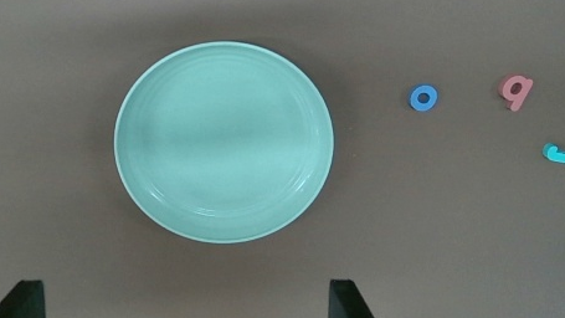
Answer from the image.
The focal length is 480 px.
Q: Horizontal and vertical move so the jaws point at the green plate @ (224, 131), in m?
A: 0.015 m right / 0.016 m up.
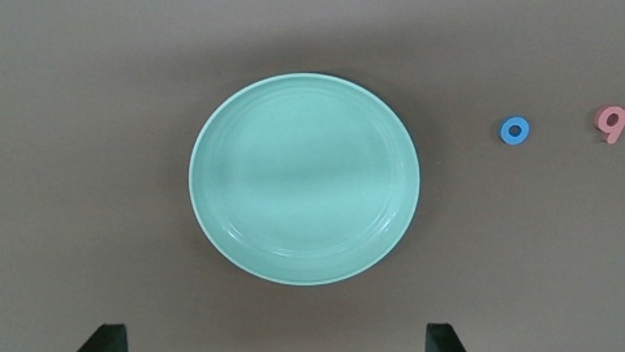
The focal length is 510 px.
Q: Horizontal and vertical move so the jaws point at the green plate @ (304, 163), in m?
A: 0.004 m right / 0.020 m up.
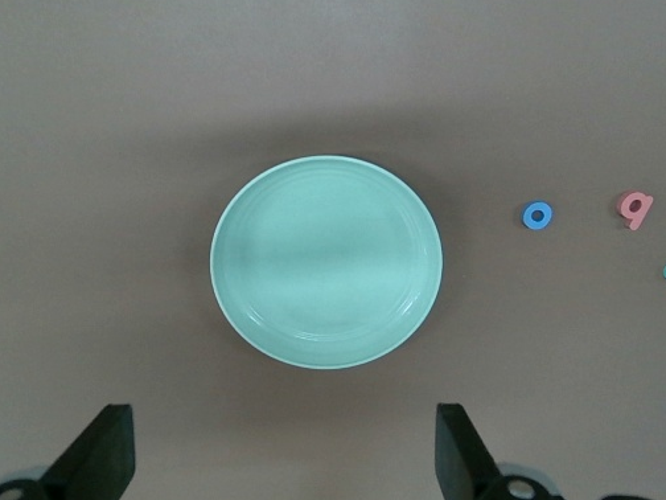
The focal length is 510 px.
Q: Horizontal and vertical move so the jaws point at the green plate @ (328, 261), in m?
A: 0.018 m right / 0.001 m up.
